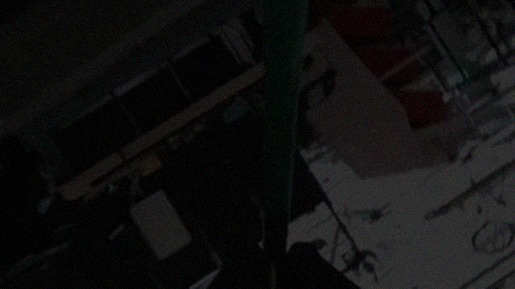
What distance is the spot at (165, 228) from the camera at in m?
2.40
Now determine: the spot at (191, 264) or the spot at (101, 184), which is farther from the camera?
spot at (191, 264)
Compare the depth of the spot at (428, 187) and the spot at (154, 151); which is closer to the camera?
spot at (154, 151)
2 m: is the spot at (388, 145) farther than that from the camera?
Yes
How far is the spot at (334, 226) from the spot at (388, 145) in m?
0.65
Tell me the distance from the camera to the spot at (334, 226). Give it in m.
3.40
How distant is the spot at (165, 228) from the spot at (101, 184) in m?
0.33
